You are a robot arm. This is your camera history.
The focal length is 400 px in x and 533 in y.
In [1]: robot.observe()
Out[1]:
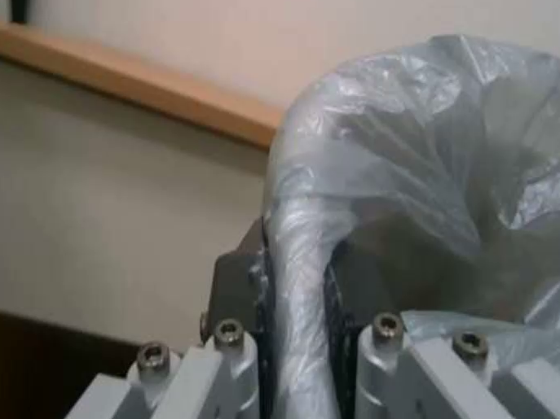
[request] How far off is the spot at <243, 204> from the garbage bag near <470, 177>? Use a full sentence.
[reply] In the real scene, the garbage bag near <470, 177> and the spot at <243, 204> are separated by 18.8 centimetres, point to point.
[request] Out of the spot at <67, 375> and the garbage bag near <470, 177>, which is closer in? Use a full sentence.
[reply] Depth-wise, of the spot at <67, 375> and the garbage bag near <470, 177>, the nearer is the garbage bag near <470, 177>.
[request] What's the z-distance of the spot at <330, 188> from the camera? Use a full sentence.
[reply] The range from the camera to the spot at <330, 188> is 14.5 centimetres.
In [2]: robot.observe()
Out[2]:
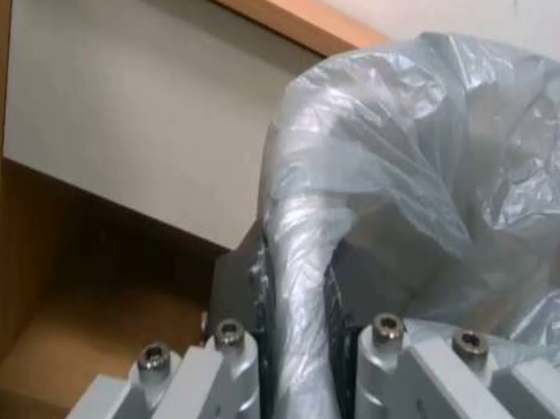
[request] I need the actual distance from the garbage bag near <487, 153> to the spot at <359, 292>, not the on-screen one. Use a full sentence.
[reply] In the real scene, the garbage bag near <487, 153> and the spot at <359, 292> are separated by 9.4 centimetres, point to point.
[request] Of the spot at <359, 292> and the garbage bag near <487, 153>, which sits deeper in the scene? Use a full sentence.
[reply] Of the two, the spot at <359, 292> and the garbage bag near <487, 153>, the farther is the garbage bag near <487, 153>.
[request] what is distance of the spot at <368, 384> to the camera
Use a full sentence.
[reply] From where the picture was taken, the spot at <368, 384> is about 9.8 centimetres away.
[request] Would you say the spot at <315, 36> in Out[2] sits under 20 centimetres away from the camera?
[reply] no
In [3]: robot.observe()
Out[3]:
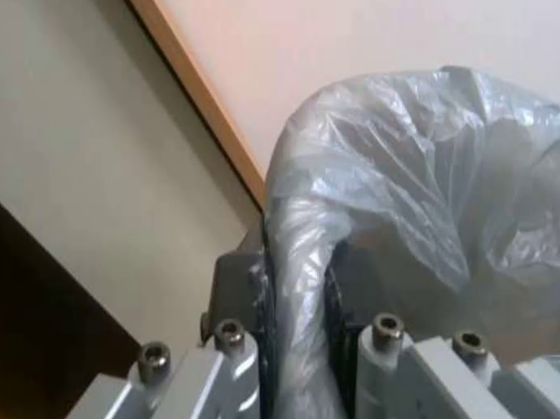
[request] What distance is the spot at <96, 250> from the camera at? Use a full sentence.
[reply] From the viewpoint of this photo, the spot at <96, 250> is 32.6 centimetres away.
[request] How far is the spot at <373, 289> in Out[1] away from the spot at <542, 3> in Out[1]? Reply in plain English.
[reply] Straight-line distance, the spot at <373, 289> in Out[1] to the spot at <542, 3> in Out[1]: 72.7 centimetres.
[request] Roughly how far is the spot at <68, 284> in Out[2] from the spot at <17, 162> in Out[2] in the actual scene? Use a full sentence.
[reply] In the real scene, the spot at <68, 284> in Out[2] and the spot at <17, 162> in Out[2] are separated by 25.5 centimetres, point to point.
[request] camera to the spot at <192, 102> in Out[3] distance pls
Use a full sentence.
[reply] The camera sees the spot at <192, 102> in Out[3] at a depth of 31.5 centimetres.
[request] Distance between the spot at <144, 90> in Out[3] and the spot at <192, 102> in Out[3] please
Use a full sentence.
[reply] The Euclidean distance from the spot at <144, 90> in Out[3] to the spot at <192, 102> in Out[3] measures 3.7 centimetres.
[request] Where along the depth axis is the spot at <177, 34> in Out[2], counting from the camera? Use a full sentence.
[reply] Looking through the camera, the spot at <177, 34> in Out[2] is about 29.9 centimetres away.
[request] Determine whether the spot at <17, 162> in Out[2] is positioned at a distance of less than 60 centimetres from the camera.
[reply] yes
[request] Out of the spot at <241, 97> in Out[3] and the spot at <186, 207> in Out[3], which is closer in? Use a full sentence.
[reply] Out of the spot at <241, 97> in Out[3] and the spot at <186, 207> in Out[3], closest to the camera is the spot at <186, 207> in Out[3].
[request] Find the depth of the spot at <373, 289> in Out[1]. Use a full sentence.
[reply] From the lens, the spot at <373, 289> in Out[1] is about 11.7 centimetres away.
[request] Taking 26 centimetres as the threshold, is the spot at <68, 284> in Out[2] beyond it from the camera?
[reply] yes
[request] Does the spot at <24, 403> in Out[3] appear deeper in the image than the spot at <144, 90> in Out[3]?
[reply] yes
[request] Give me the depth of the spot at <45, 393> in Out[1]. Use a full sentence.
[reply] The spot at <45, 393> in Out[1] is at a depth of 54.1 centimetres.
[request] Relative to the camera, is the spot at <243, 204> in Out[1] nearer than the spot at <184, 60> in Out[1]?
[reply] yes
